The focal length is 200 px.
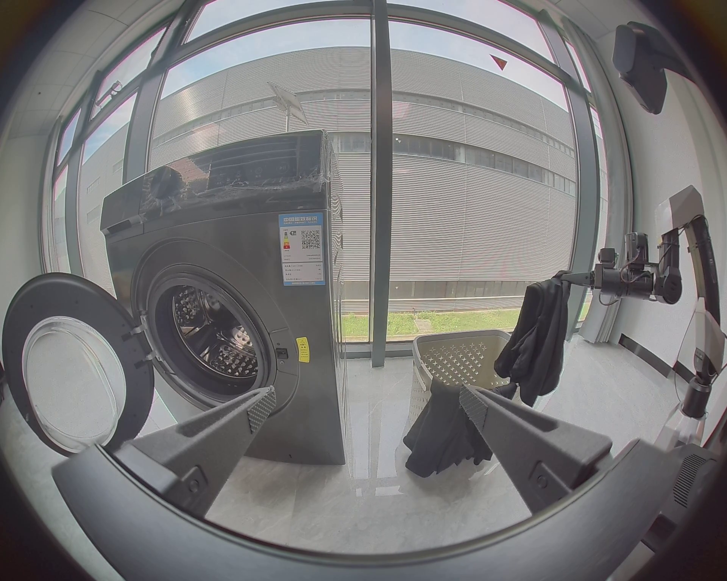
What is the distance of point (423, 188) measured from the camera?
0.857 metres

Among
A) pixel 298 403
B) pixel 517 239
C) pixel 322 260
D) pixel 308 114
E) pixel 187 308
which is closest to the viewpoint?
pixel 322 260

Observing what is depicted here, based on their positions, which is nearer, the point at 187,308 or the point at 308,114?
the point at 187,308

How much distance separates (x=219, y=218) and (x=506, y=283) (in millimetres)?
1368

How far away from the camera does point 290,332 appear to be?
33.2 cm

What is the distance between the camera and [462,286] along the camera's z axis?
104.0 centimetres

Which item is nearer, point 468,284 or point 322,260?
point 322,260

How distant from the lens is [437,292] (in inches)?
41.09

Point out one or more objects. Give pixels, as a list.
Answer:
- round glass door [71, 379]

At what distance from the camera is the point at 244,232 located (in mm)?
272

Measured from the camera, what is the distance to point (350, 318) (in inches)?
41.71

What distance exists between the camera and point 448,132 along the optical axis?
742mm

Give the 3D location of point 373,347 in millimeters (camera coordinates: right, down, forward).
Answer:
(53, 280, 964)

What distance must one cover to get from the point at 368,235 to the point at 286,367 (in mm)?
701

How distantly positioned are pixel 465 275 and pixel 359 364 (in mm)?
753

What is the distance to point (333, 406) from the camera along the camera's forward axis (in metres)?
0.397

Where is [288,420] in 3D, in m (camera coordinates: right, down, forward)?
(-0.180, 0.314, 0.408)

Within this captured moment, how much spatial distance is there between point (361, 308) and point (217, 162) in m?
0.883
